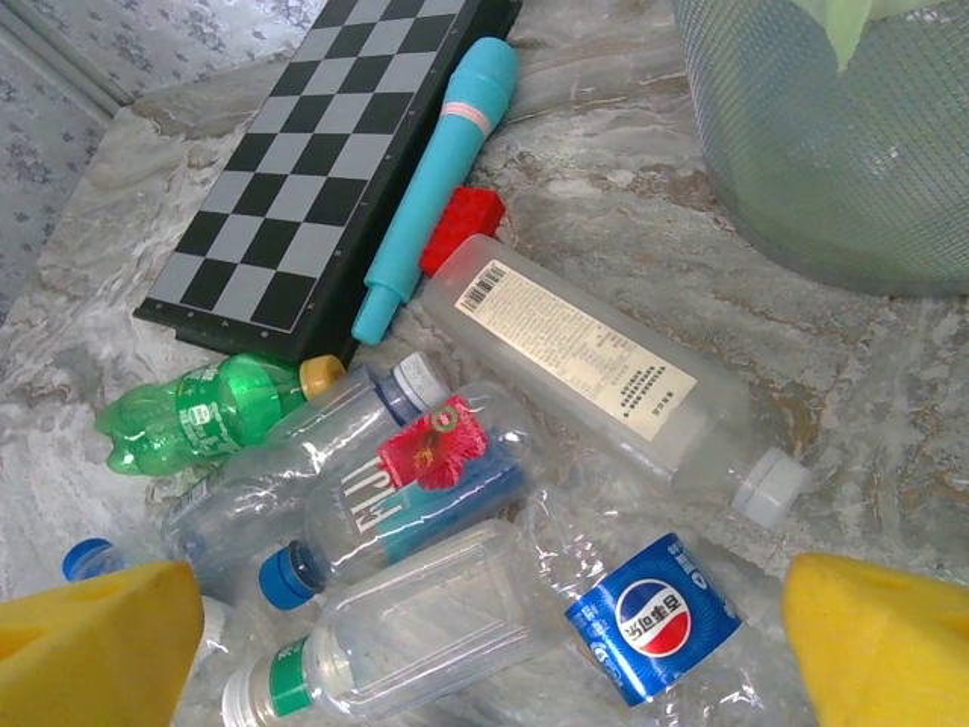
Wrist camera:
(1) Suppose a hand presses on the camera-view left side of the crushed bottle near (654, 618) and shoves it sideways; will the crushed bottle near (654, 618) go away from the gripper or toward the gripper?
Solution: Away from the gripper
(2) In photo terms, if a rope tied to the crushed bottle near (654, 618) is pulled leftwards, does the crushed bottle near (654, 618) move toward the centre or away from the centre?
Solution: Toward the centre
